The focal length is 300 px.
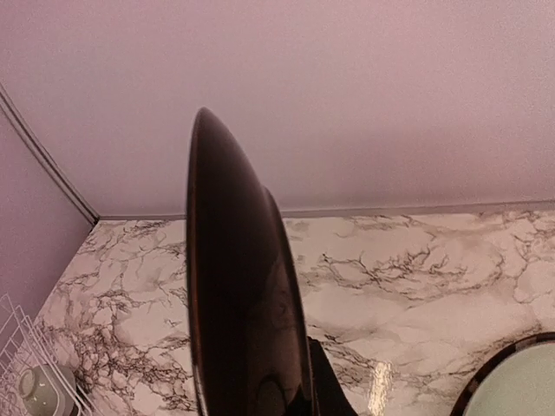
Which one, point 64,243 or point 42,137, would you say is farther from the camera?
point 64,243

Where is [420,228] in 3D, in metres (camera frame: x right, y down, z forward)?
(0.208, 0.031, 0.378)

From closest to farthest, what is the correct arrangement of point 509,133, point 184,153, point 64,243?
point 509,133
point 184,153
point 64,243

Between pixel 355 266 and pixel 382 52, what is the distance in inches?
10.46

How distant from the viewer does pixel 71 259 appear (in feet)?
2.351

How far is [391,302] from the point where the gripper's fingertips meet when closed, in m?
0.276

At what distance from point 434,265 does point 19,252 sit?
88.7 cm

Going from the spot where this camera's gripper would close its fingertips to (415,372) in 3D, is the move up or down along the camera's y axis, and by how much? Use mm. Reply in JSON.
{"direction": "down", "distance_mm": 121}

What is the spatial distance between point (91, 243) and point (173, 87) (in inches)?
19.64

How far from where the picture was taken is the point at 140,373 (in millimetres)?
361

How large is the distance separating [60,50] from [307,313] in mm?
588

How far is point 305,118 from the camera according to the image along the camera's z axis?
0.375m

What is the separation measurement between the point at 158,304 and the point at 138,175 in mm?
274

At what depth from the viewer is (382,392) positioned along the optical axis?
0.251 meters

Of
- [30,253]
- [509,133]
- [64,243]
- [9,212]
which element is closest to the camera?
[509,133]

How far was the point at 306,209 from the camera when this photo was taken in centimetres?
48.9

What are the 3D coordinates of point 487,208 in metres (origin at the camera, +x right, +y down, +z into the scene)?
(0.313, 0.004, 0.351)

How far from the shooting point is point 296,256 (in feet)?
1.400

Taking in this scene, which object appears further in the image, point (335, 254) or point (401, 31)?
point (335, 254)

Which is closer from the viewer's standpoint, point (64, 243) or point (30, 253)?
point (30, 253)

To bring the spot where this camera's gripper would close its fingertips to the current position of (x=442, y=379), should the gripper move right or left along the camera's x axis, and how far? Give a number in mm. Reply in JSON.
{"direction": "right", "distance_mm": 175}

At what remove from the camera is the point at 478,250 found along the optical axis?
1.042ft

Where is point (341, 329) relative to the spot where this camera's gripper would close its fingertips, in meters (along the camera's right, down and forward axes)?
(0.082, 0.092, 0.228)

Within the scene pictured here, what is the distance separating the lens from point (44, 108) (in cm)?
51.5

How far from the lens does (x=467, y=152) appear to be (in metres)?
0.327

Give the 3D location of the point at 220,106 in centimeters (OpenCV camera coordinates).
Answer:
(-6.9, -14.0, 40.1)

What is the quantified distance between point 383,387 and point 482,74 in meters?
0.355
